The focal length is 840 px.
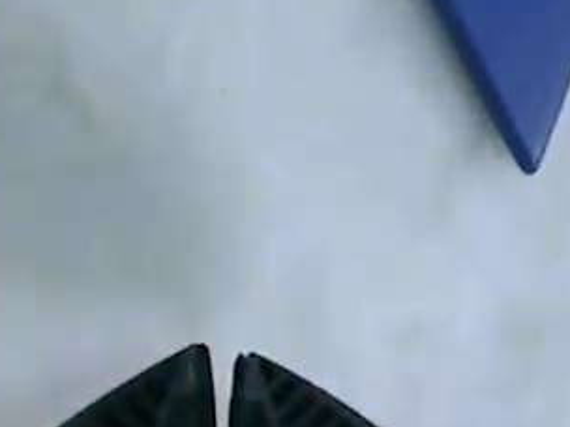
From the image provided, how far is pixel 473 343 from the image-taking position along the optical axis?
137 mm

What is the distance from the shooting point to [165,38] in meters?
0.122

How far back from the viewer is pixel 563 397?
140mm

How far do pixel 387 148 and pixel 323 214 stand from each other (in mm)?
14

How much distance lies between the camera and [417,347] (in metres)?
0.138

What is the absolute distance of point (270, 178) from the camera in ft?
0.422

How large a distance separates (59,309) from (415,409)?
0.061 m

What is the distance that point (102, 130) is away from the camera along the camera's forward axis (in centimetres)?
12.6

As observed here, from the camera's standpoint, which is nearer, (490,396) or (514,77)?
(514,77)

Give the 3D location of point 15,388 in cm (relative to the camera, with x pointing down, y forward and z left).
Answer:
(2.9, 13.9, 4.5)

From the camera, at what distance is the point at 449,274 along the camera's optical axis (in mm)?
134

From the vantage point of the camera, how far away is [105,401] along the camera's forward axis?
0.361 feet

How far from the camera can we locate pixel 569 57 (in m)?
0.116

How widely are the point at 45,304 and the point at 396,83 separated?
0.065 metres

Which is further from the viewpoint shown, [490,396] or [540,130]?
[490,396]

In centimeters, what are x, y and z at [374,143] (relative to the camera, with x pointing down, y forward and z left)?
(-1.0, 12.7, -1.3)

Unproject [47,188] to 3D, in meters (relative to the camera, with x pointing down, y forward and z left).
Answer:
(-0.004, 0.129, 0.036)

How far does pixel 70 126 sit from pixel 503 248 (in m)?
0.069

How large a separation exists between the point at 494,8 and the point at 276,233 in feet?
0.148
